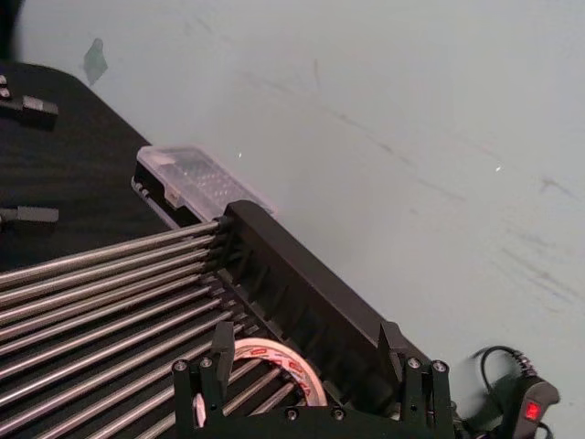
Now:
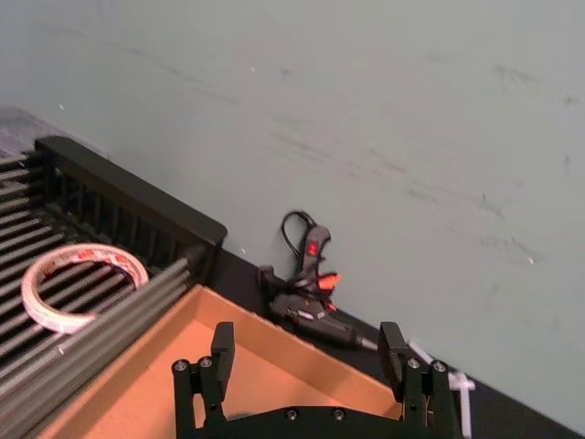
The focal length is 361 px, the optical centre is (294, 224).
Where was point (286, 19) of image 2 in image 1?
[571, 120]
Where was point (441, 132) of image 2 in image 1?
out of view
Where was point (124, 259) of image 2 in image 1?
[299, 367]
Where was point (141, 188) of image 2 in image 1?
[336, 289]
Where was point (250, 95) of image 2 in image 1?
[484, 197]
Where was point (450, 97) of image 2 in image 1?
out of view
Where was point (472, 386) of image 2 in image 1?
out of view
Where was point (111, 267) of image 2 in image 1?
[279, 370]
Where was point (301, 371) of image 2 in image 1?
out of view
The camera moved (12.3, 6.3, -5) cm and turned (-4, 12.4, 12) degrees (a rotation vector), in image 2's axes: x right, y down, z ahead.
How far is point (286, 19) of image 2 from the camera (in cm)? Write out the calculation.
Match in image 1: (571, 120)
Lens distortion: small
With the camera's turn undone = (571, 120) rotated by (4, -12.4, -12) degrees = (443, 64)
Parallax in x = 443 − 286 = 157 px
Pixels from centre = 443 − 294 = 149 px
Depth = (focal length × move right − pixels from centre × move ahead) ÷ parallax = (361 × 12.3 − 149 × (-5)) ÷ 157 = (4440.3 − (-745)) ÷ 157 = 5185.3 ÷ 157 = 33.0 cm
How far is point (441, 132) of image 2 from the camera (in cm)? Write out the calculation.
Match in image 1: out of view, so can't triangulate
Estimated depth ≈ 31.3 cm
